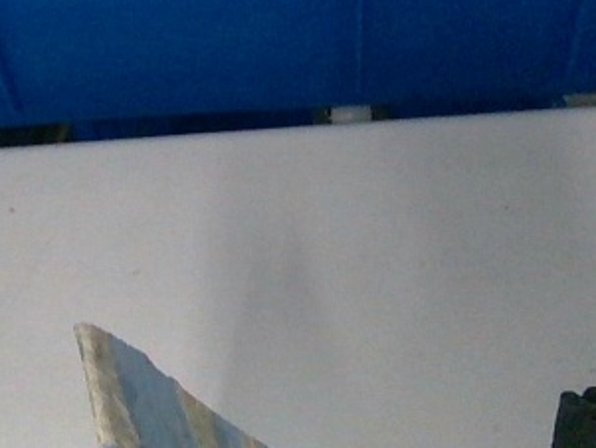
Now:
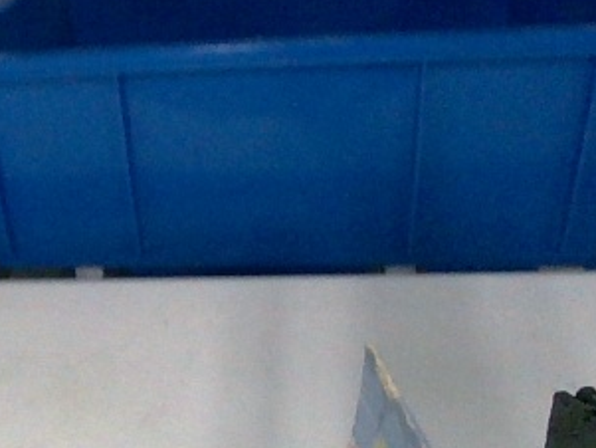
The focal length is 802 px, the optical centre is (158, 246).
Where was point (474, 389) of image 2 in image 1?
[419, 288]
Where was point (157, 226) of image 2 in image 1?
[31, 73]
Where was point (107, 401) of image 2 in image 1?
out of view
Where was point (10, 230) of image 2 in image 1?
out of view
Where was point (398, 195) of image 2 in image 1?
[340, 9]
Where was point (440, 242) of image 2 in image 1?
[402, 71]
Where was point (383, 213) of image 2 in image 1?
[321, 35]
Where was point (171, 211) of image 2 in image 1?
[44, 51]
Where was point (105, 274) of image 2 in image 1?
out of view
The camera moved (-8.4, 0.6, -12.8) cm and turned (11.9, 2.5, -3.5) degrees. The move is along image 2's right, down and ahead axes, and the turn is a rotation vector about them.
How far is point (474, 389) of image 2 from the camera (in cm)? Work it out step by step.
Match in image 1: (419, 288)
Lens distortion: small
With the camera's turn undone = (419, 288) rotated by (-11.9, -2.5, 3.5) degrees = (381, 473)
Disparity in x = 381 - 474 = -93 px
Pixels from centre = 381 - 158 = 223 px
Depth = (focal length × move right - pixels from centre × move ahead) / disparity = (802 × (-8.4) - 223 × (-12.8)) / (-93) = (-6736.8 - (-2854.4)) / (-93) = -3882.4 / (-93) = 41.7 cm
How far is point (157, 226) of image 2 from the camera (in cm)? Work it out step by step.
Match in image 1: (31, 73)
Lens distortion: small
With the camera's turn undone = (31, 73) rotated by (-11.9, -2.5, 3.5) degrees = (4, 233)
Disparity in x = 4 - 157 = -153 px
Pixels from centre = 4 - 158 = -154 px
Depth = (focal length × move right - pixels from centre × move ahead) / disparity = (802 × (-8.4) - (-154) × (-12.8)) / (-153) = (-6736.8 - 1971.2) / (-153) = -8708 / (-153) = 56.9 cm
